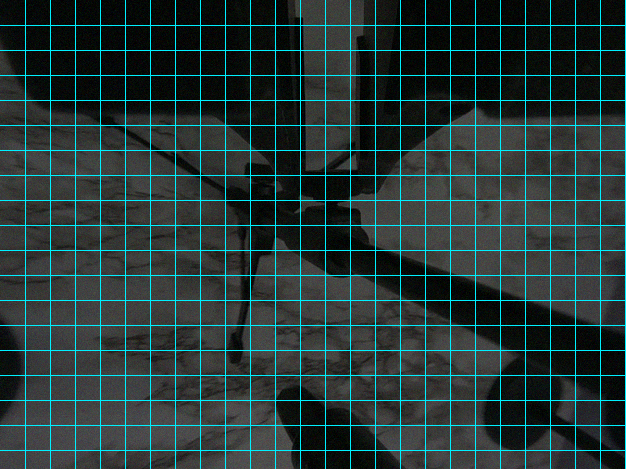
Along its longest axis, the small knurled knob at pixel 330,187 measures 20 mm.
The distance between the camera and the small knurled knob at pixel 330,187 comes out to 130 mm.
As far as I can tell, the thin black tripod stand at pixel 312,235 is 133 mm from the camera.
